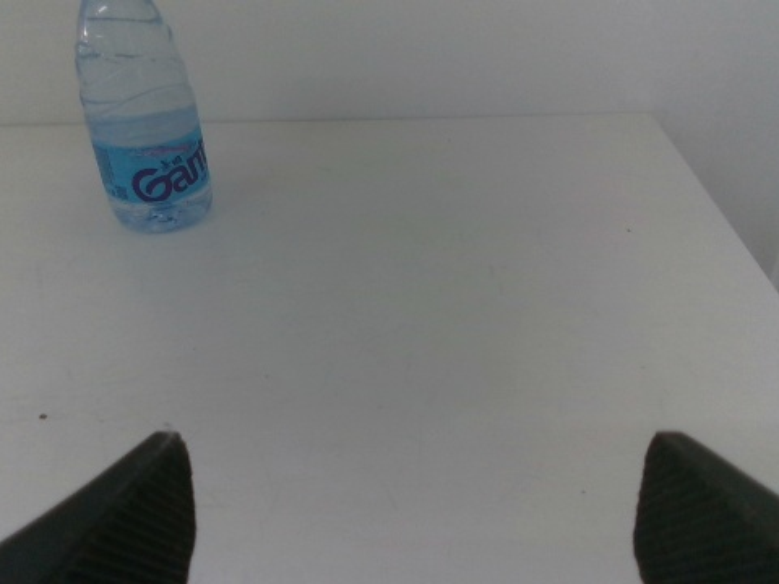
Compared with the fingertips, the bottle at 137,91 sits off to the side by 14.6 centimetres left.
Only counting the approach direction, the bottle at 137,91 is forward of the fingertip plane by 33.8 centimetres.
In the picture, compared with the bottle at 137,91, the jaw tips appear lower.
